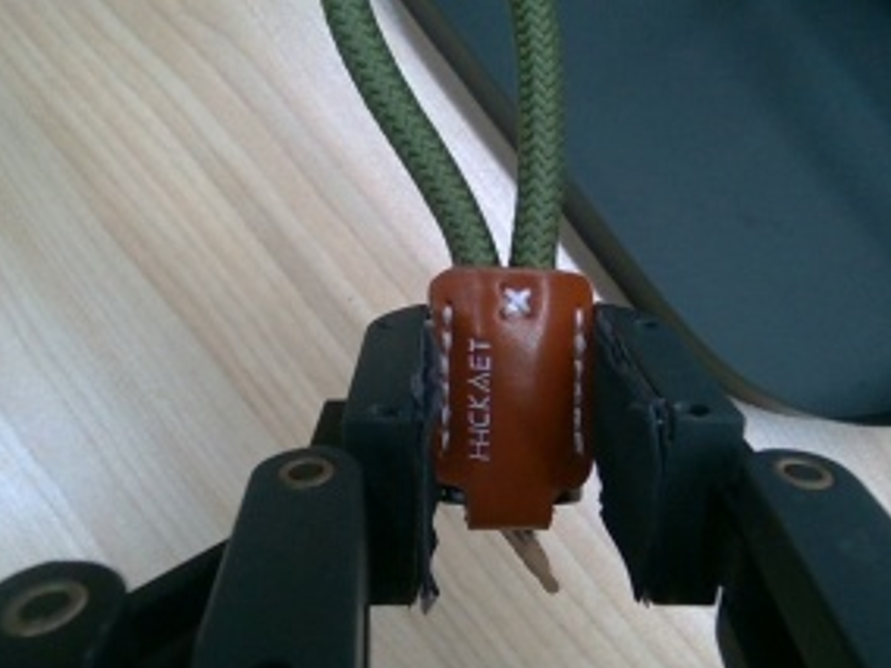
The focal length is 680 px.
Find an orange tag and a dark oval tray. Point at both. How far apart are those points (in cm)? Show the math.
Orange tag: at (512, 315), depth ≈ 8.2 cm
Dark oval tray: at (845, 167), depth ≈ 23.6 cm
Gap in the image plane ≈ 14.0 cm
Depth gap = 23.6 − 8.2 = 15.4 cm
Distance = √(gap in the image plane² + depth gap²) = √(14.0² + 15.4²) = 20.8 cm
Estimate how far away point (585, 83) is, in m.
0.240
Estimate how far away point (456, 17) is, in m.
0.244
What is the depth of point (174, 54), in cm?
24.2
